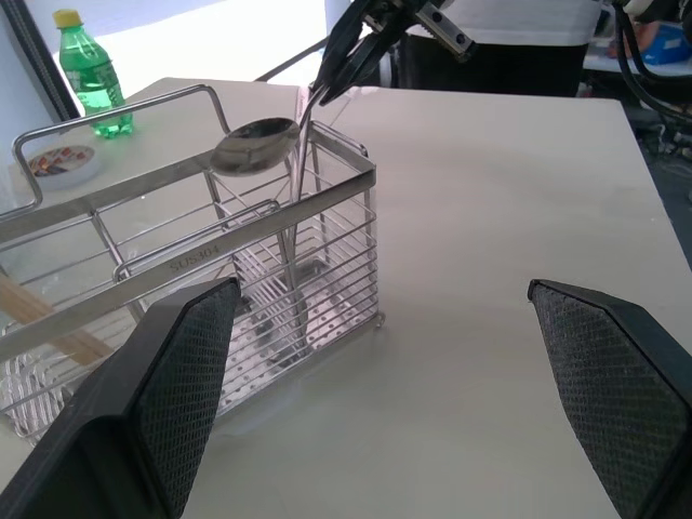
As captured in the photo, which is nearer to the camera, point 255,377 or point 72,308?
point 72,308

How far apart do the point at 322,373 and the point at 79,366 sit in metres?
0.144

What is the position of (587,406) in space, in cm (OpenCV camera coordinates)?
(4.5, 2.7, 7.9)

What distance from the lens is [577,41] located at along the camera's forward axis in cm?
78.5

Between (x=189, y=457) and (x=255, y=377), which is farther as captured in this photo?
(x=255, y=377)

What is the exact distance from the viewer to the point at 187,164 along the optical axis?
25.4cm

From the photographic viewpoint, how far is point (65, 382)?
0.194 meters

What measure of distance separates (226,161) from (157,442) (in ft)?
0.667

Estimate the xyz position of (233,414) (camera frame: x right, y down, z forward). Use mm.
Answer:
(-70, 97, 268)

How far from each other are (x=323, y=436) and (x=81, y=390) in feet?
0.709

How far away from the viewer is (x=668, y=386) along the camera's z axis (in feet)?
0.197

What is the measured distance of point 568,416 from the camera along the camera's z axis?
0.284 ft

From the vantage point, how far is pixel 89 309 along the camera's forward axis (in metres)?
0.180

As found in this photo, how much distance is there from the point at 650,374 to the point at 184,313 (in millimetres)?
76

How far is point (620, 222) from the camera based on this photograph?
1.303 feet

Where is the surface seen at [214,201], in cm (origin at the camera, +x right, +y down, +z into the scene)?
(-8.1, -3.7, 26.8)

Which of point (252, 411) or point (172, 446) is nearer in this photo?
point (172, 446)

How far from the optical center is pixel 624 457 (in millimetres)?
68

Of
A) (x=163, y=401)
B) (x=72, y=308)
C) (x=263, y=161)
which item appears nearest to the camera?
(x=163, y=401)

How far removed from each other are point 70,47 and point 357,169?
1.802ft

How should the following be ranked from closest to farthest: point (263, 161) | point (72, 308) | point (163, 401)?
point (163, 401) < point (72, 308) < point (263, 161)

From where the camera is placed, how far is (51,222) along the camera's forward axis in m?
0.233
